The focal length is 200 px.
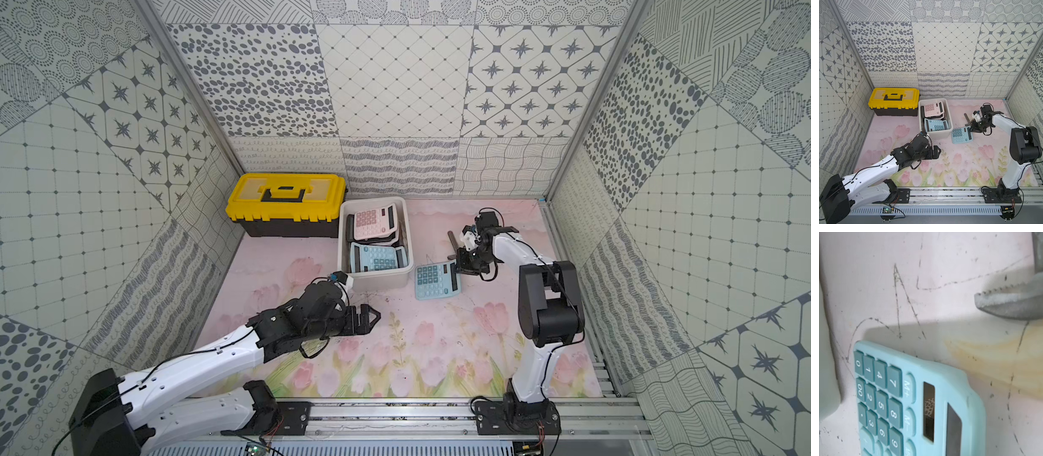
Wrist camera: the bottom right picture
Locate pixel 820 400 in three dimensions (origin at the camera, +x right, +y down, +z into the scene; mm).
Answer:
(-96, 48, 196)

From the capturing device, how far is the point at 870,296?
17.6 cm

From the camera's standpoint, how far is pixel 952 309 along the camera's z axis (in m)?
0.133

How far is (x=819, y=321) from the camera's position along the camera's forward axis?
0.199m

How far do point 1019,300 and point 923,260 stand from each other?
74 mm

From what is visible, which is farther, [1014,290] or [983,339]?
[983,339]

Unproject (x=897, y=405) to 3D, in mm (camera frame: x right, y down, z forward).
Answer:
(-21, 38, 134)

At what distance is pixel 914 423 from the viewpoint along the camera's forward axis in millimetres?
125

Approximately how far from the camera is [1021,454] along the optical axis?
0.391ft

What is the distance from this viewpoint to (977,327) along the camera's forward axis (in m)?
0.124

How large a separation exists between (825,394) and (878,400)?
0.073 meters

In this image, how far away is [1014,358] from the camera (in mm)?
114

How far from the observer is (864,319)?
184mm

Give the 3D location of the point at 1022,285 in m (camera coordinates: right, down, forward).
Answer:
(0.044, -0.026, 0.093)

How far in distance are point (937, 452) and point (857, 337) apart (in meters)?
0.123

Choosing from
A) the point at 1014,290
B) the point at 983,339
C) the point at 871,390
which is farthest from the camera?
the point at 871,390

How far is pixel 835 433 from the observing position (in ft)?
0.792

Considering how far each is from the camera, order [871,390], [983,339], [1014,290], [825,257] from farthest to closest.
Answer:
[825,257], [871,390], [983,339], [1014,290]

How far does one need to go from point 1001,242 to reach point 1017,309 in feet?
0.125

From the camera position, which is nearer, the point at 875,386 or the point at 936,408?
the point at 936,408

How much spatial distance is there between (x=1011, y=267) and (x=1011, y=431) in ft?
0.310

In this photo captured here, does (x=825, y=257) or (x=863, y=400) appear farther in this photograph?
(x=825, y=257)

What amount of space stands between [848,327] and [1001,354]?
0.140 meters
